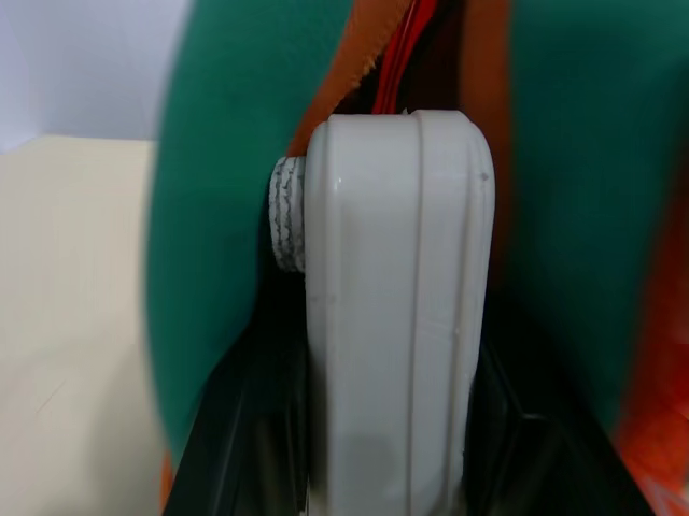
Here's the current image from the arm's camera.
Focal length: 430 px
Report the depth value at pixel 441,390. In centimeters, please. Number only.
6.3

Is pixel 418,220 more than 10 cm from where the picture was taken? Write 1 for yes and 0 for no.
0

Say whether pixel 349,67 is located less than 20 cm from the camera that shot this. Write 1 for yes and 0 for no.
1

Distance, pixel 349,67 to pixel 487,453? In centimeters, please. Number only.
6.9

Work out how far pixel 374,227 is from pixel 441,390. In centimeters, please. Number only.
2.7

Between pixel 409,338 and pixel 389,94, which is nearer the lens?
pixel 409,338

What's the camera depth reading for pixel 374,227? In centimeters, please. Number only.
6.0

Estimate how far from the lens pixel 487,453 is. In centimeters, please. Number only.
6.2

